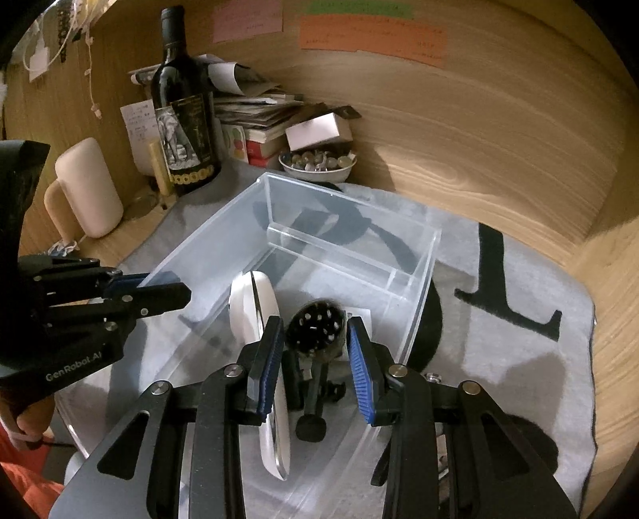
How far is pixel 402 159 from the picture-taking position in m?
0.325

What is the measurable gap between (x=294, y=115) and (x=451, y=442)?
329 millimetres

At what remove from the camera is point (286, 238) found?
0.251 m

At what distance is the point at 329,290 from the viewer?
222 millimetres

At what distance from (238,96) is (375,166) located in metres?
0.229

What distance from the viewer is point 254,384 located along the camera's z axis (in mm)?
71

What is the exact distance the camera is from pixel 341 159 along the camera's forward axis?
303 millimetres

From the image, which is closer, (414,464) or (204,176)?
(414,464)

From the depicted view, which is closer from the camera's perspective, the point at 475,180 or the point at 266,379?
the point at 266,379

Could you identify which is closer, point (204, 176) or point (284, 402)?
point (284, 402)

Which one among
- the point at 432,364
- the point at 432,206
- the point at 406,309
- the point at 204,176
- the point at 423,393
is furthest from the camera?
the point at 432,206

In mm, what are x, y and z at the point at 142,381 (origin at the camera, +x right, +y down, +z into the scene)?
(-142, 98, 152)

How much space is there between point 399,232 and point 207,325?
177 mm

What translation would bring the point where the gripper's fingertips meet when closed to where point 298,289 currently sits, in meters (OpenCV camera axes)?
(-0.014, -0.014, 0.093)

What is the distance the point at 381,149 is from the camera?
1.080 feet

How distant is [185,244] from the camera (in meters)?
0.156

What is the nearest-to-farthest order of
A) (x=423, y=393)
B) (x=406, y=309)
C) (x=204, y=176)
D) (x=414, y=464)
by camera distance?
(x=414, y=464), (x=423, y=393), (x=406, y=309), (x=204, y=176)

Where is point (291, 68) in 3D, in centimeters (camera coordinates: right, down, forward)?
(-3.3, -30.2, 29.1)

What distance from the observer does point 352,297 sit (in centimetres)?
21.7

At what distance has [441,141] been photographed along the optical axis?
27.8 cm

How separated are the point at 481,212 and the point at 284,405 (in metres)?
0.368

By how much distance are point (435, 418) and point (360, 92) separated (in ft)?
1.206

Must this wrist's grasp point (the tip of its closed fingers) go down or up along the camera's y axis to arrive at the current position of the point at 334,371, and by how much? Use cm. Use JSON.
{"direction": "down", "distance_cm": 4.3}

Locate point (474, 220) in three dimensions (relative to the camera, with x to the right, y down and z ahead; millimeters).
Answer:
(252, -70, 321)

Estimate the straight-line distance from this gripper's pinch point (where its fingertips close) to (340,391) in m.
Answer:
0.055

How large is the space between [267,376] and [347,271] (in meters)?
0.168

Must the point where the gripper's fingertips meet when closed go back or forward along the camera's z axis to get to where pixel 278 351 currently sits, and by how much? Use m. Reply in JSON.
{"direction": "back", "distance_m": 0.032}
